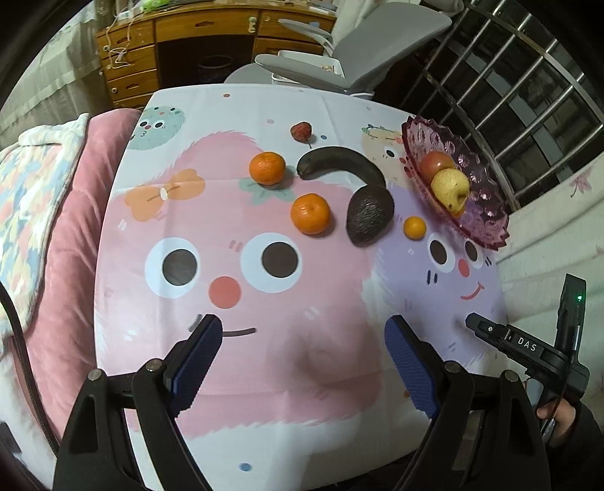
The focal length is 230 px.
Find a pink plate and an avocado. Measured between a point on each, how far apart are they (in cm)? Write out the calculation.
Pink plate: at (483, 222), depth ≈ 33.3 cm
Avocado: at (370, 213), depth ≈ 24.9 cm
Gap in the image plane ≈ 26.5 cm
Depth gap = 33.3 - 24.9 = 8.4 cm
Distance = √(gap in the image plane² + depth gap²) = √(26.5² + 8.4²) = 27.8 cm
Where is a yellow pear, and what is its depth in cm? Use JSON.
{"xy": [449, 184], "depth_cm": 26.7}
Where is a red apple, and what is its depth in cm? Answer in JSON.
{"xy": [435, 161], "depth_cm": 30.9}
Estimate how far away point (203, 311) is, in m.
0.217
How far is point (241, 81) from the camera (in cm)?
64.6
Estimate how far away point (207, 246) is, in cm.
23.9
